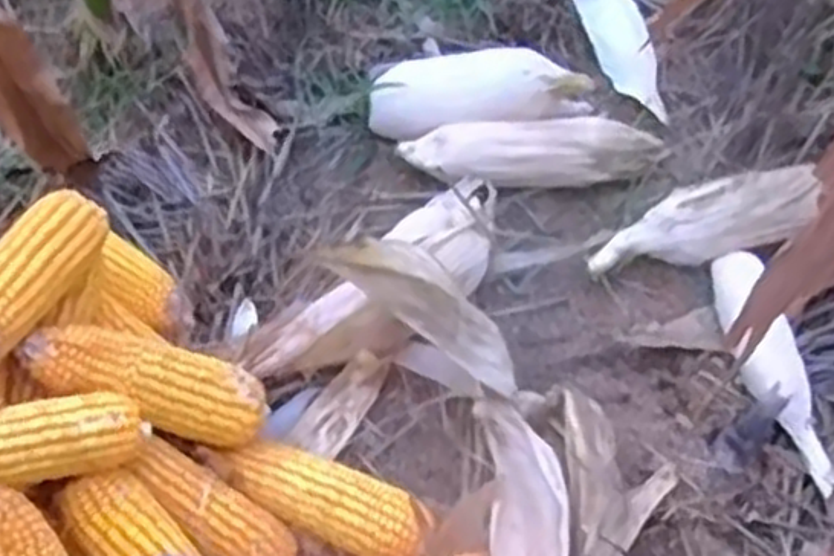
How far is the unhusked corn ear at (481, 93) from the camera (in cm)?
106.3
